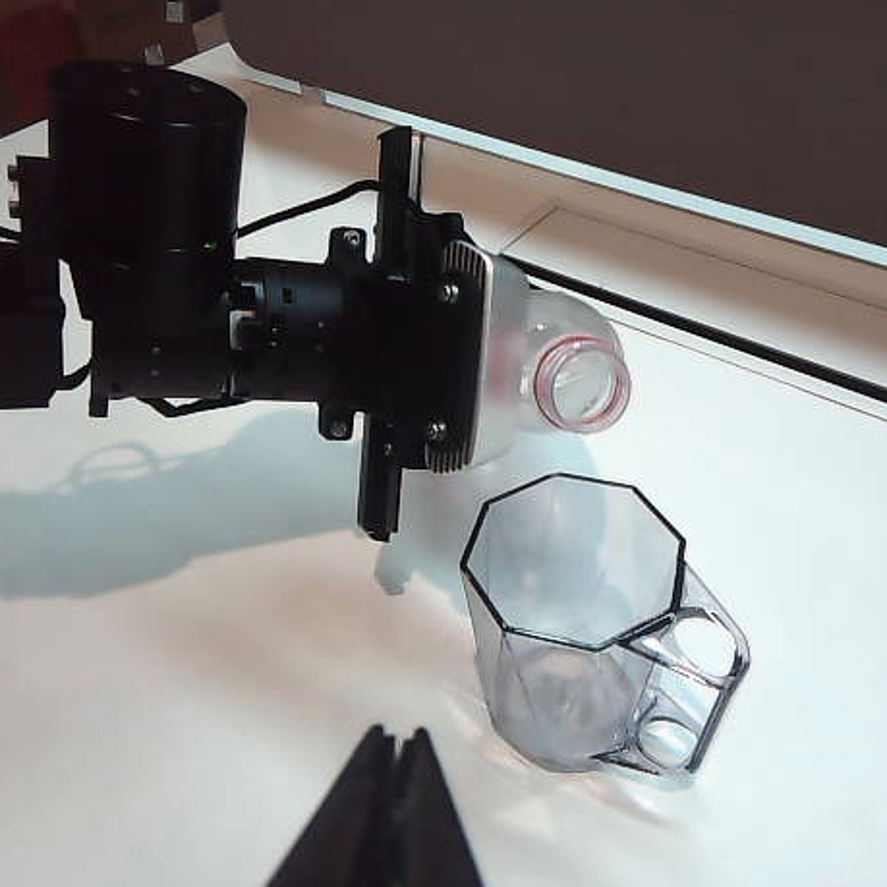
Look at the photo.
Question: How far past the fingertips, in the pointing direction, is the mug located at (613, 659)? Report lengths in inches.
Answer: 5.9 inches

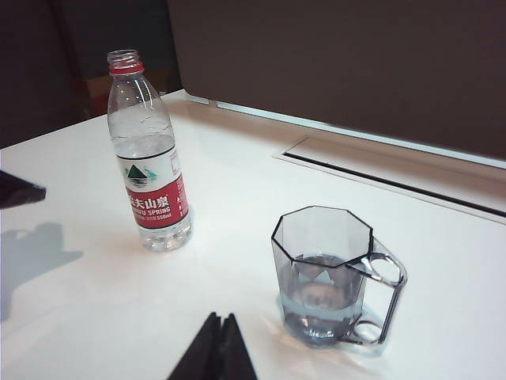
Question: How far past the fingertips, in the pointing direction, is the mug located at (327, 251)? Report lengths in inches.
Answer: 7.8 inches

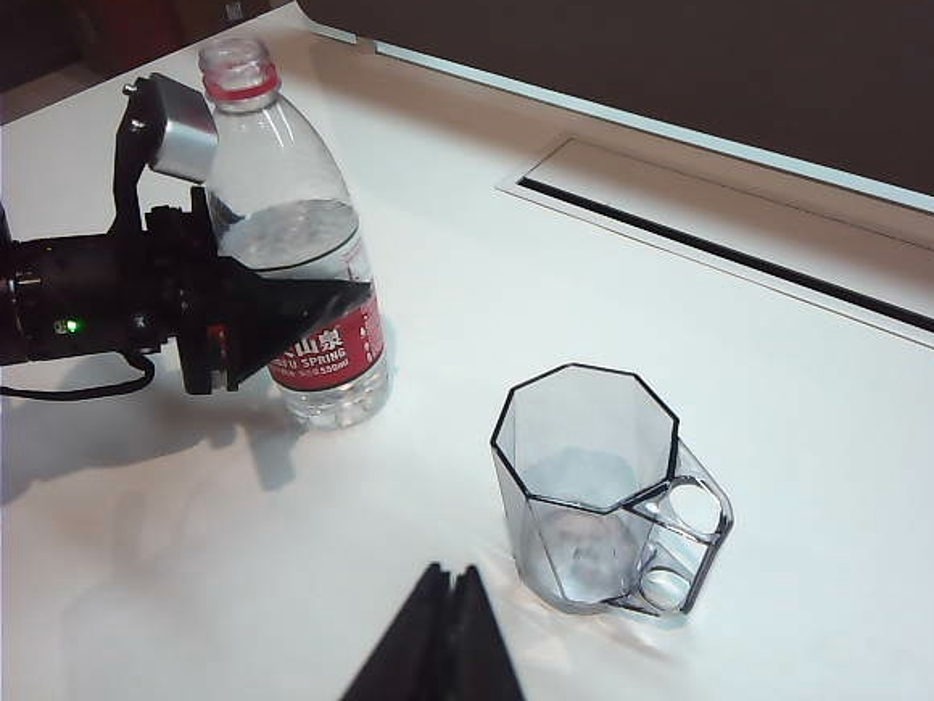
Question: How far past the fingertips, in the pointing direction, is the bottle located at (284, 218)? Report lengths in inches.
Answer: 10.5 inches

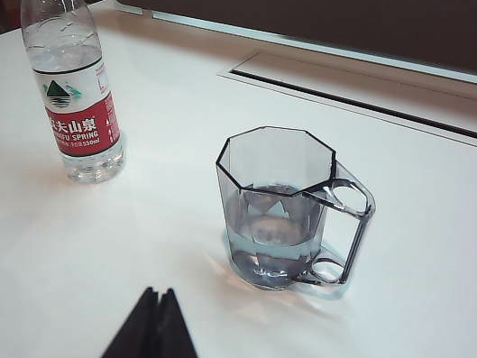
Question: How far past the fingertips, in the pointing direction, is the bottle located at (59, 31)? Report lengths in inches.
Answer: 11.0 inches

